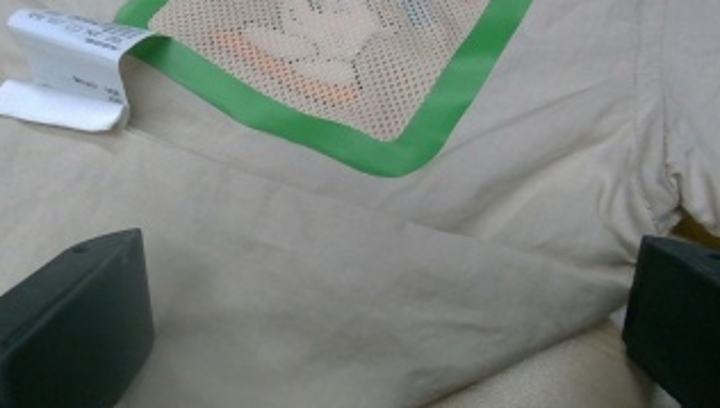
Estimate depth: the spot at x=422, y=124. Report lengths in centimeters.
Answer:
Approximately 11.7cm.
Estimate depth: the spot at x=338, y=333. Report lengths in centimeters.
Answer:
Approximately 9.0cm.
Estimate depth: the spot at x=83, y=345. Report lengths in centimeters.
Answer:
Approximately 6.3cm.
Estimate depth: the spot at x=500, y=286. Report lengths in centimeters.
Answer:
Approximately 9.2cm.
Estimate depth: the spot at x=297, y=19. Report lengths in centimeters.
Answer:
Approximately 13.5cm.
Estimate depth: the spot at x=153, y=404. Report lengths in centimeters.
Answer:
Approximately 8.6cm.
